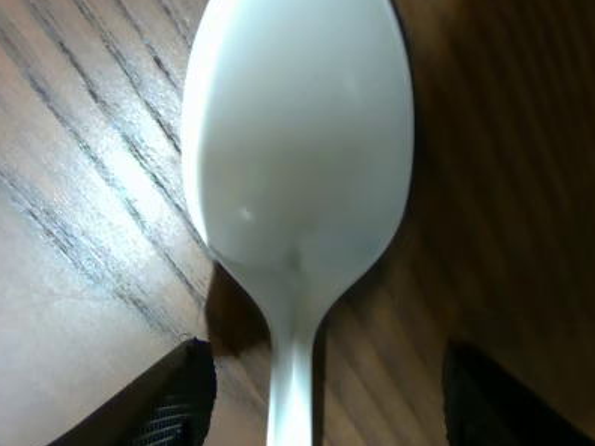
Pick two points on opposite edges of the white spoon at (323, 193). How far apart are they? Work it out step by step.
Actual size ≈ 3.7 cm
Edge pixels: (187, 193), (406, 193)
Size in the image = 406 − 187 = 219 px
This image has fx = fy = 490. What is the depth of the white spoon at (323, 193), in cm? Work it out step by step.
Depth = focal length × actual size / size in the image = 490 × 3.7 / 219 = 8.3 cm
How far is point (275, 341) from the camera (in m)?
0.10
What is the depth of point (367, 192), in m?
0.08
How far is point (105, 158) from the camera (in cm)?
8.3
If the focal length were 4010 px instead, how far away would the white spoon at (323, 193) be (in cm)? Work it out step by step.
Depth = focal length × actual size / size in the image = 4010 × 3.7 / 219 = 67.7 cm
